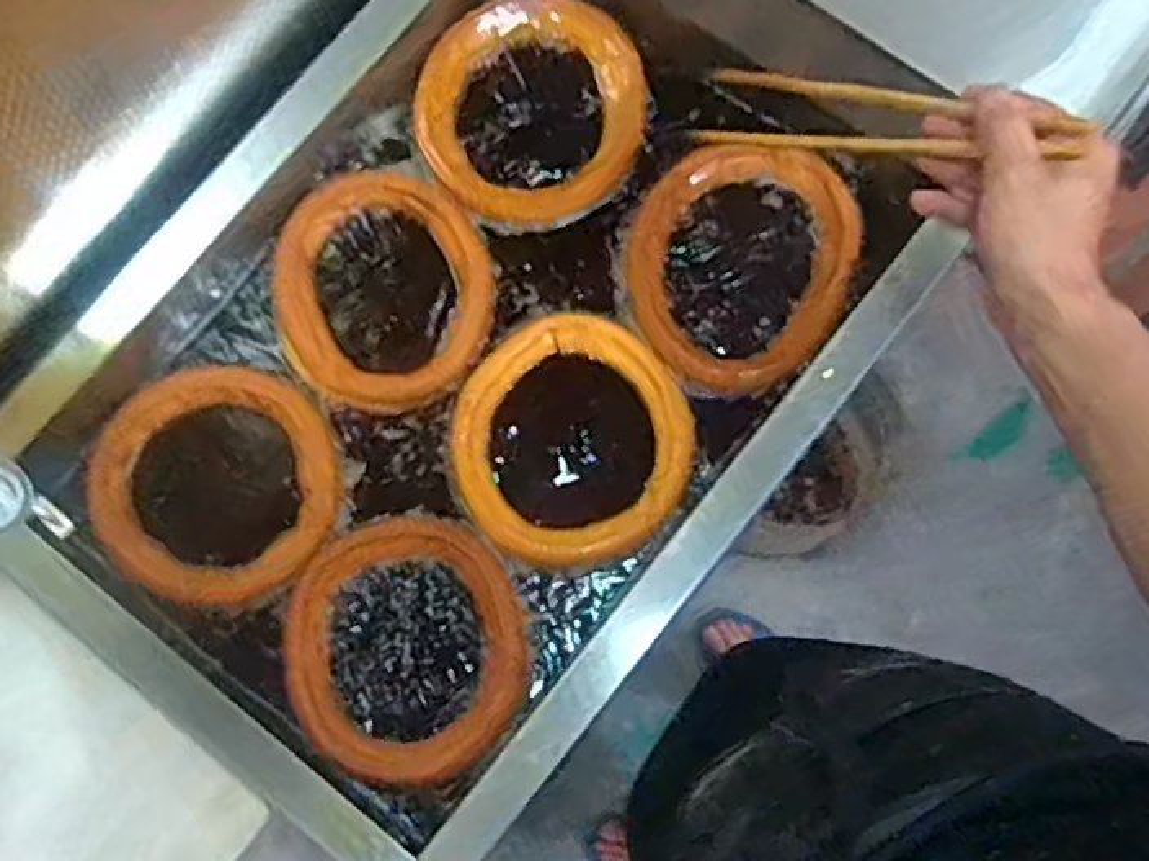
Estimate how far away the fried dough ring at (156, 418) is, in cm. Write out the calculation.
Opposite edges: (85, 486), (345, 486)
Physical span ≈ 24.0 cm
Span in pixels = 345 - 85 = 260 px
Focal length ≈ 930 px
Depth = focal length · physical span / span in pixels = 930 · 24.0 / 260 = 85.8 cm
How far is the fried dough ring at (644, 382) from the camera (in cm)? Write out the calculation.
Opposite edges: (571, 312), (571, 570)
Physical span ≈ 23.9 cm
Span in pixels = 570 - 312 = 258 px
Depth = focal length · physical span / span in pixels = 930 · 23.9 / 258 = 86.2 cm
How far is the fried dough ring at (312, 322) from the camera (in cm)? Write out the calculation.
Opposite edges: (383, 169), (383, 415)
Physical span ≈ 23.8 cm
Span in pixels = 415 - 169 = 246 px
Depth = focal length · physical span / span in pixels = 930 · 23.8 / 246 = 90.0 cm
